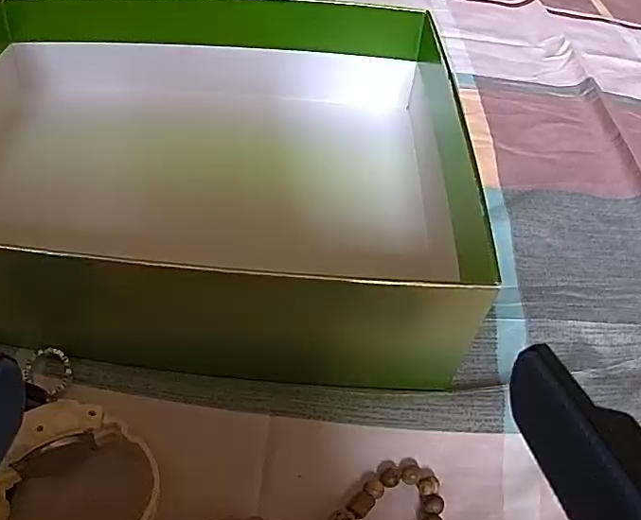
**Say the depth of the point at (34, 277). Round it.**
About 19 cm

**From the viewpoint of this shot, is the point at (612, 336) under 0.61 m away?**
Yes

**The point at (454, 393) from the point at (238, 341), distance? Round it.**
About 9 cm

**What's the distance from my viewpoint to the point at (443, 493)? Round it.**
About 21 cm

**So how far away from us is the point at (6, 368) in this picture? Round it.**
About 9 cm

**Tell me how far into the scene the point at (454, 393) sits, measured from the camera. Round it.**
About 24 cm

